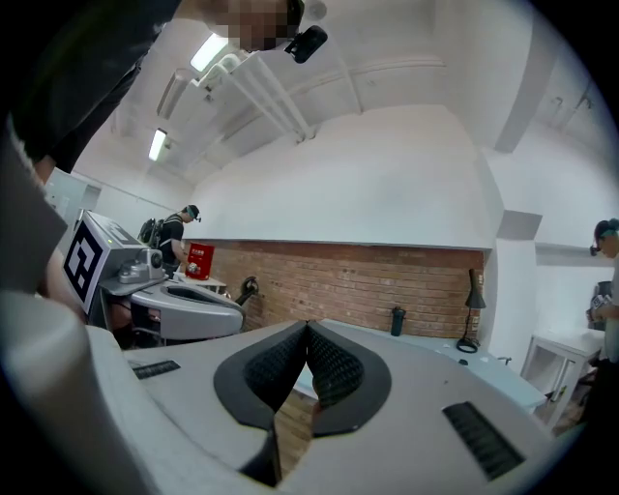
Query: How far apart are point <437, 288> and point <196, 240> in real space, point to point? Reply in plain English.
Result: Estimated: 375 cm.
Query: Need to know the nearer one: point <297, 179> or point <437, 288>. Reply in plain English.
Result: Point <437, 288> is in front.
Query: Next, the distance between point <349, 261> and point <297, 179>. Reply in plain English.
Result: 105 cm or so.
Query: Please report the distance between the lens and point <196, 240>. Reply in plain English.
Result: Maybe 260 cm.
